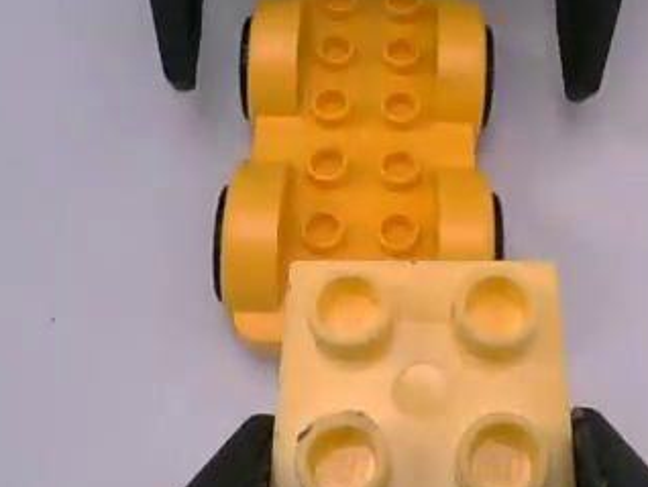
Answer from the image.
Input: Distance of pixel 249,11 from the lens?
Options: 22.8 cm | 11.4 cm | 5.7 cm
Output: 22.8 cm
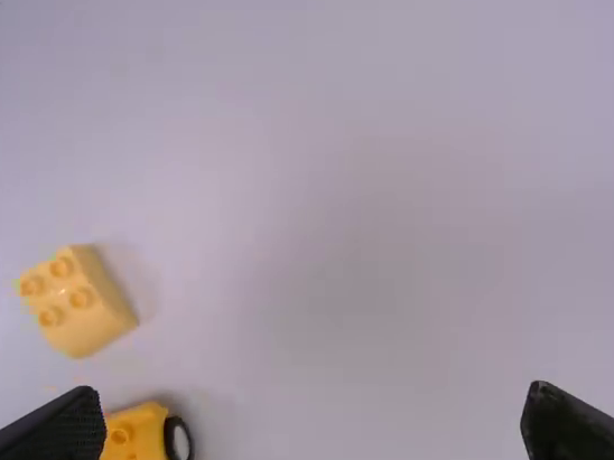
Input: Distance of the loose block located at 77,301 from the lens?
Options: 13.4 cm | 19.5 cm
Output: 19.5 cm
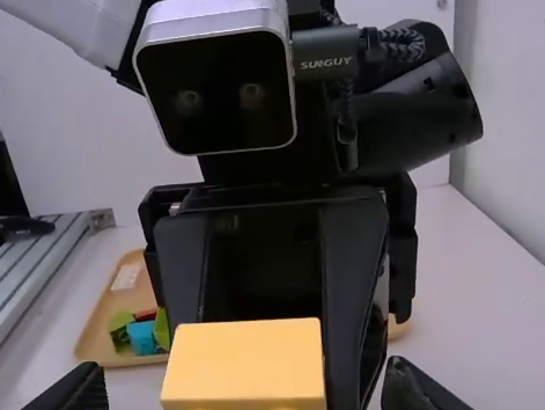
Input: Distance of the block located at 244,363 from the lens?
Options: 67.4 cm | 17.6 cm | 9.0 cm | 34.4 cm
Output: 9.0 cm
